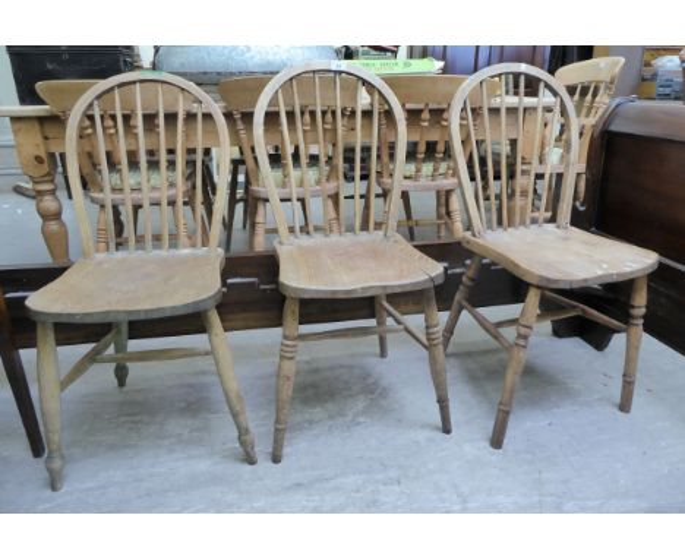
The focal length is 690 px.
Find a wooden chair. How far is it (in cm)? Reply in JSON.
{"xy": [147, 265], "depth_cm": 155.3}
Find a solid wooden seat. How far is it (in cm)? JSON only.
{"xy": [562, 256], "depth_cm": 154.7}
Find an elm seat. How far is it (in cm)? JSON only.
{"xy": [132, 287], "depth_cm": 141.7}
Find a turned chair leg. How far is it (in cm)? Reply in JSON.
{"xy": [50, 401], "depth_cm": 138.6}
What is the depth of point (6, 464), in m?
1.507
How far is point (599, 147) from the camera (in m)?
1.890
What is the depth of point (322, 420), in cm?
164.3
